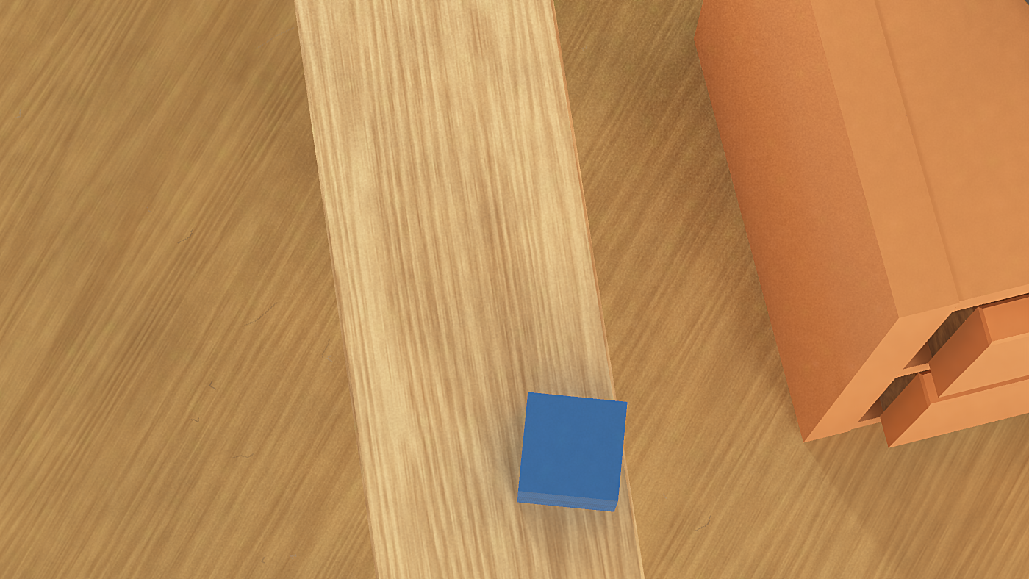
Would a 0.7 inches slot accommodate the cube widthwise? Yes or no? no
